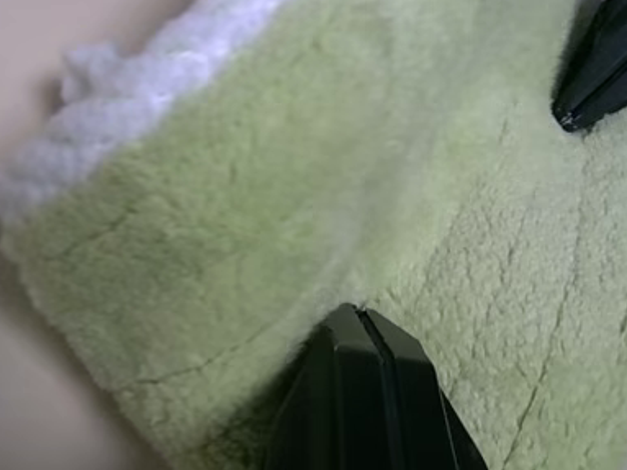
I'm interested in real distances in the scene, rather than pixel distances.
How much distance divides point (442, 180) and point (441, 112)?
0.051 feet

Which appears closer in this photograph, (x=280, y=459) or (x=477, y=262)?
(x=280, y=459)

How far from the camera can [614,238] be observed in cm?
16.3

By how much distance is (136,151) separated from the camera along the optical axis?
101 mm

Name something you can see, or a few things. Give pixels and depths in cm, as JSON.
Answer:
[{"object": "terry cloth", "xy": [411, 158], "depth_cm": 14.2}]

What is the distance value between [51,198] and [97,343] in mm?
23

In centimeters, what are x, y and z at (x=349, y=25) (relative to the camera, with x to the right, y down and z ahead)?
(0.7, -4.1, 13.2)

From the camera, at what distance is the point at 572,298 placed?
0.147 meters

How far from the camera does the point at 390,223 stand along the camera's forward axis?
0.136 metres

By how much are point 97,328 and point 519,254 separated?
94 millimetres

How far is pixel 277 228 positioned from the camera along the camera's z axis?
4.44 inches

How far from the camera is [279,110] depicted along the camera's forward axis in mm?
120

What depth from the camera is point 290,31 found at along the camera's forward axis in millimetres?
123

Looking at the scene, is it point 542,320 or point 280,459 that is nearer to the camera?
point 280,459

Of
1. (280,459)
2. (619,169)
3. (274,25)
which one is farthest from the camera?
(619,169)

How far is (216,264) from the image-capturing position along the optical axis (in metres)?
0.106

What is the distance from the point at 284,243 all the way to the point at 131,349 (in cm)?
3.1

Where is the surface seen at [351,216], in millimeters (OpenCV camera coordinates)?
(7, -3, 126)
